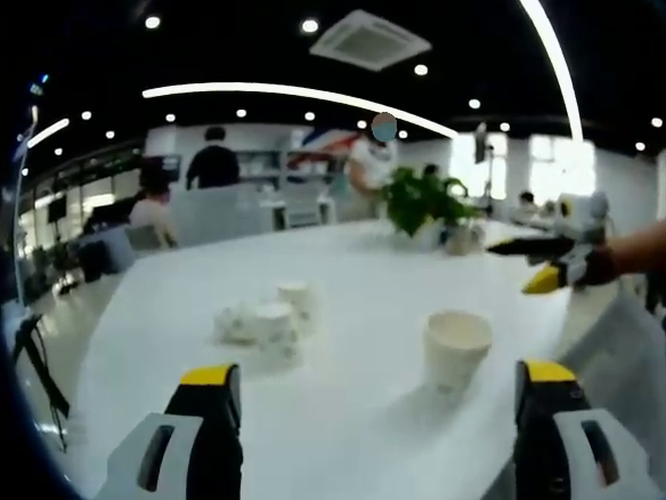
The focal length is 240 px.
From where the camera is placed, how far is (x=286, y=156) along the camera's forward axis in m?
5.193

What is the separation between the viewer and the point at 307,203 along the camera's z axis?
10.245 ft

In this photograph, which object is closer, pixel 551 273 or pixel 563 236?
pixel 551 273

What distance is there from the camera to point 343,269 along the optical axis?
0.676m

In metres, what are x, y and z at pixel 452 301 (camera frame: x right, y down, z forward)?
(0.252, 0.110, 0.466)

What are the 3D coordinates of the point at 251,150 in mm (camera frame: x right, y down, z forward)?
(-1842, -2170, 4819)

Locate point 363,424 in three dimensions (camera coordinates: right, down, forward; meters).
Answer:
(0.025, 0.184, 0.209)

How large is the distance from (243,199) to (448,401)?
1191 mm

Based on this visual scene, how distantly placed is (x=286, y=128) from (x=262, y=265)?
5.357 m

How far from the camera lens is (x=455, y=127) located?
5.067m

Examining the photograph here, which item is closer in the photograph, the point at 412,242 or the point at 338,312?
the point at 338,312

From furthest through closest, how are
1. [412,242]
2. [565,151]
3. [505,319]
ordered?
[565,151] → [412,242] → [505,319]

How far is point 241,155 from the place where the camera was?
4701 millimetres

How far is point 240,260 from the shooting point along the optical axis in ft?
2.565

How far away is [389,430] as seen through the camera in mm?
196

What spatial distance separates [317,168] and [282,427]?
19.058 ft

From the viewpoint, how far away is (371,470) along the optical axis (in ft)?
0.495

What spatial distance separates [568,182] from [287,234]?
17.198 feet

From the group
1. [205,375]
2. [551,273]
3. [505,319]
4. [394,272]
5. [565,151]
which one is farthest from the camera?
[565,151]

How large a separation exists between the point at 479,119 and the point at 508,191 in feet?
5.856

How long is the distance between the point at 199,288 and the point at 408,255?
0.667m

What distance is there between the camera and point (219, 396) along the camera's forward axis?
75mm

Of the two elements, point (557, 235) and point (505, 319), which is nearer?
point (557, 235)
